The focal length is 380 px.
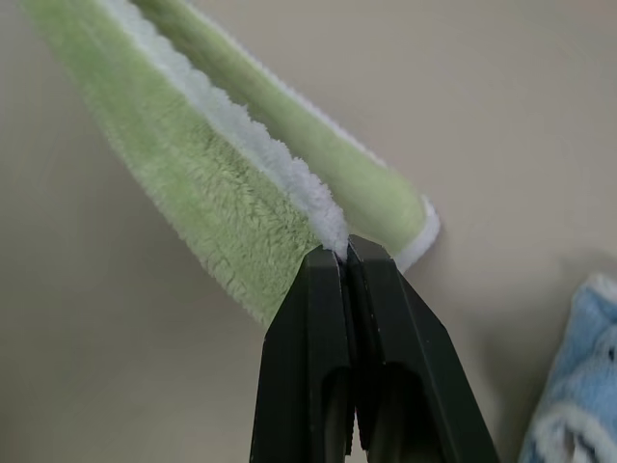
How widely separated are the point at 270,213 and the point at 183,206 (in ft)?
0.106

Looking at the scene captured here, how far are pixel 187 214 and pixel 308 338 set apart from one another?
71mm

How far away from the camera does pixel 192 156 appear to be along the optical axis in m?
0.118

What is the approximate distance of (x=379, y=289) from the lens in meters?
0.069

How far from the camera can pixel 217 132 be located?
0.116 m

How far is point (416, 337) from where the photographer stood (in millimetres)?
62

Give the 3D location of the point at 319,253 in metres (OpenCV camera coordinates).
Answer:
(0.004, 0.005, 0.085)

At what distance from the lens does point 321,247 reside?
0.088 metres

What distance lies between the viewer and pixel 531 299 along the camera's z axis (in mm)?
219

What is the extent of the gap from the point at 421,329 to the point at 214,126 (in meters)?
0.086

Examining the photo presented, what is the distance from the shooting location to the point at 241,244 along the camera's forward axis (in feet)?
0.360

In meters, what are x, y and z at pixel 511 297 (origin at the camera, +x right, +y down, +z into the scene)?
(0.121, 0.038, 0.219)

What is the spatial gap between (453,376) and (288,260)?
5.2cm

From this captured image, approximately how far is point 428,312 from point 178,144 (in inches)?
3.62

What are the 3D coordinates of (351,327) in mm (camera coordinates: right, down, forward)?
(9, 18, 70)

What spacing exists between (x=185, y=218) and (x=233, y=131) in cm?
3.1

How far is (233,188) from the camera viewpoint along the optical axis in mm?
111

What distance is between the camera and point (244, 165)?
0.111 meters
